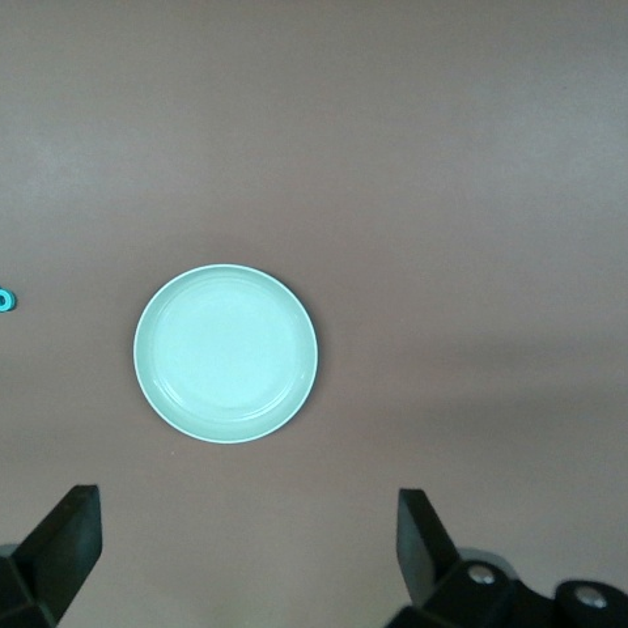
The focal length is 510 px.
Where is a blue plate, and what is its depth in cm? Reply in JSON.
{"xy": [224, 346], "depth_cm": 56.5}
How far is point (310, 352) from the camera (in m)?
0.55
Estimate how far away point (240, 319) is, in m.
0.56
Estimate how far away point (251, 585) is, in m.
0.62
